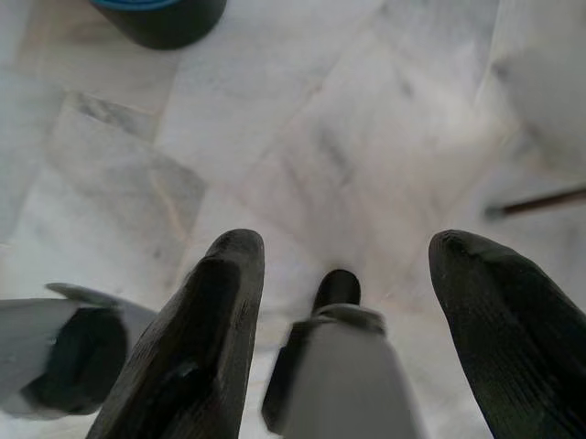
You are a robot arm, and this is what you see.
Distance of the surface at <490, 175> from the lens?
Maybe 630 mm.
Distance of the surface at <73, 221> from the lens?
Maybe 670 mm.
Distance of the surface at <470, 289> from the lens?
Maybe 78 mm.
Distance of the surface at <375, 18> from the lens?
Maybe 652 mm.
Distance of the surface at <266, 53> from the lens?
Maybe 660 mm.
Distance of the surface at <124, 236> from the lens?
Maybe 663 mm.
